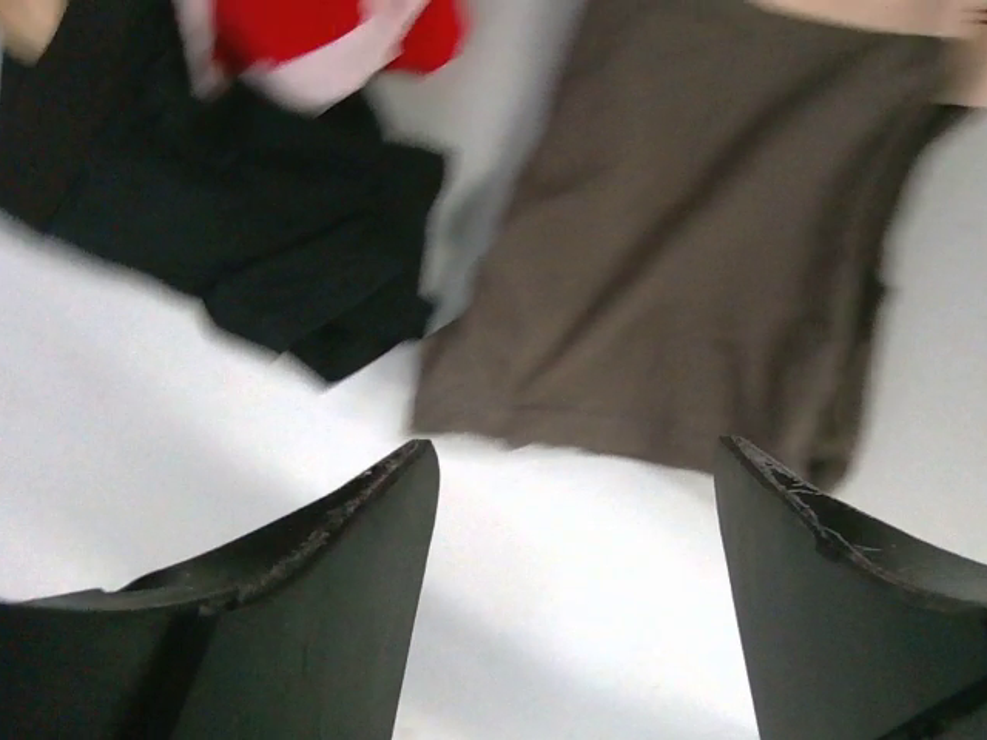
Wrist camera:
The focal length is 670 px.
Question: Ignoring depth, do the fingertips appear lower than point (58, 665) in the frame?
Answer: no

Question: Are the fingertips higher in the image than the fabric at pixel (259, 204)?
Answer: no

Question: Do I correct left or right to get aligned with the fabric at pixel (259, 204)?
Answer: left

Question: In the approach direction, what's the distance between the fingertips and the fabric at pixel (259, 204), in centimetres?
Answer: roughly 15.0 centimetres

